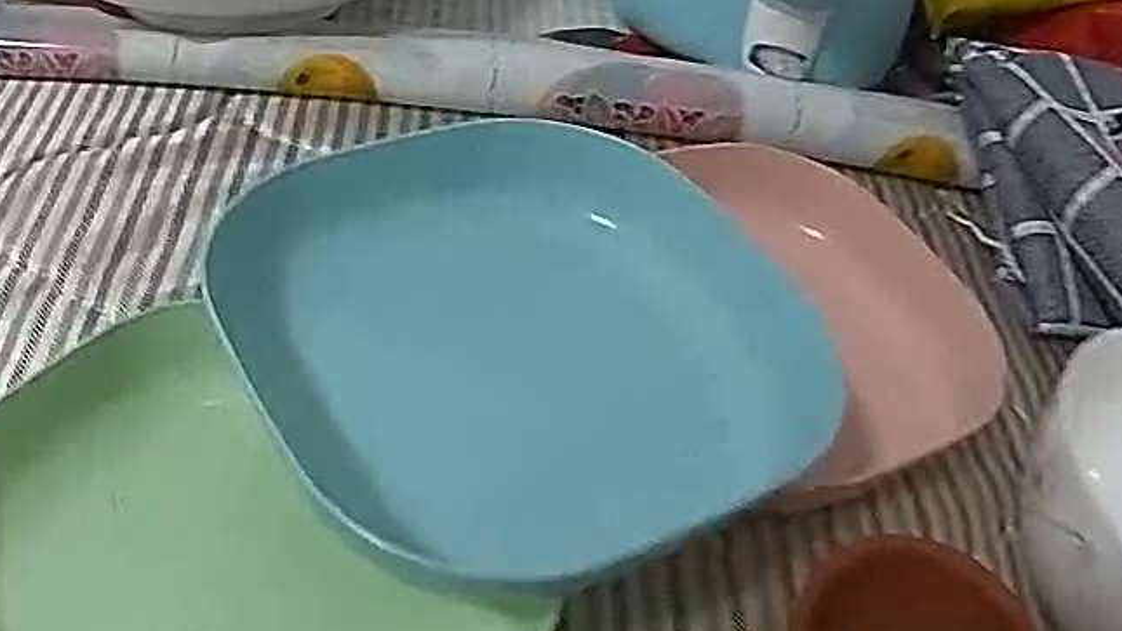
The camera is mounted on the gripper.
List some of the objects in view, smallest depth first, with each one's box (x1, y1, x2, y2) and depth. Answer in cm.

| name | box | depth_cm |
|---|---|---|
| blue plate | [205, 120, 845, 589] | 27.5 |
| pink plate | [666, 144, 1005, 509] | 33.2 |

